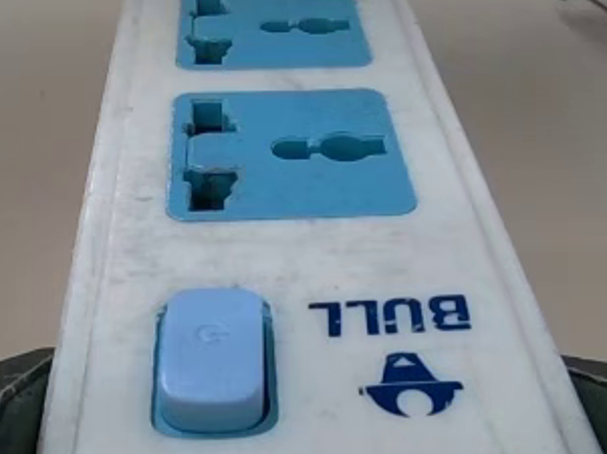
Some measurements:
Would a negative result for the width of the blue switch minus the width of the power strip indicate a calculation mistake?

No

Someone facing the camera is told to glance toward the blue switch. With 12 o'clock straight ahead, should they glance nearer 9 o'clock or 3 o'clock?

3 o'clock

Would tapping the blue switch from the left move it closer to the middle of the image?

Yes

Which of the blue switch or the power strip would throw a shadow covering less area if both stood equally far from a single light?

The blue switch

